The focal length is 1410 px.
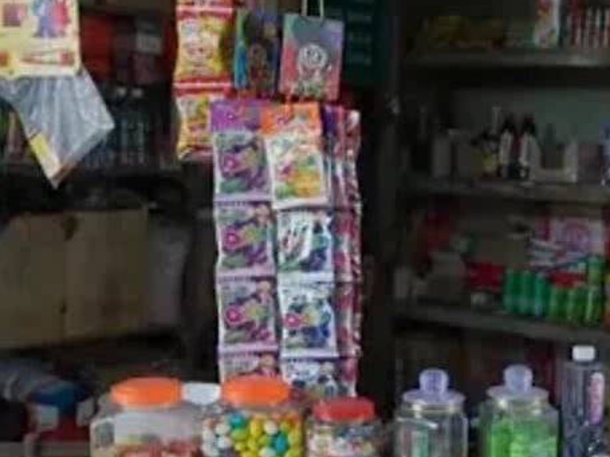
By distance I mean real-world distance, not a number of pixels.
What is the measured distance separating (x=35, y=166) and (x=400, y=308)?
2157 millimetres

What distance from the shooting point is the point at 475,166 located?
5.89m

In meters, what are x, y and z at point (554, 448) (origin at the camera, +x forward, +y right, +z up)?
(2.69, 0.48, -0.42)

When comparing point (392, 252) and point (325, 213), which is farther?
point (392, 252)

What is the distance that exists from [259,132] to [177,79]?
222mm

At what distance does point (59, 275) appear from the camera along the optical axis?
4.50 meters

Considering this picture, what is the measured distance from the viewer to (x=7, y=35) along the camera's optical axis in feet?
9.57

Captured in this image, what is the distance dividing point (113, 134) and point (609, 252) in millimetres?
2040

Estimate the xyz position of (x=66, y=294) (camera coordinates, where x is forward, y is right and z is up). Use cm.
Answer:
(453, -74, -20)

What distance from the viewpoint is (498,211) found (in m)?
6.08

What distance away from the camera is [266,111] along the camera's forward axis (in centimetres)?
305

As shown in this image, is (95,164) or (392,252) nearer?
(95,164)

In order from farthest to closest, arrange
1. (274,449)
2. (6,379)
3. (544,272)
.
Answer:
1. (544,272)
2. (6,379)
3. (274,449)

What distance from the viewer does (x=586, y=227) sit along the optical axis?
5.63 m

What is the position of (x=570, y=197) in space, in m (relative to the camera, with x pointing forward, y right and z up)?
(5.37, 1.02, 0.12)

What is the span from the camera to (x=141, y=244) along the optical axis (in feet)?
15.8

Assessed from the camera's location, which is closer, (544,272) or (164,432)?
(164,432)

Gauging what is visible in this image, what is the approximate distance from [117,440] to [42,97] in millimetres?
801

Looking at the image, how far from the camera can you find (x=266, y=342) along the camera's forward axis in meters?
3.05

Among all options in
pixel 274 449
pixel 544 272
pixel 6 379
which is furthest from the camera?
pixel 544 272

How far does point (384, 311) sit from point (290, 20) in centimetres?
306

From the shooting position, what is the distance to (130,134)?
483 cm

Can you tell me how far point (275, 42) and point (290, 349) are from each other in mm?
687
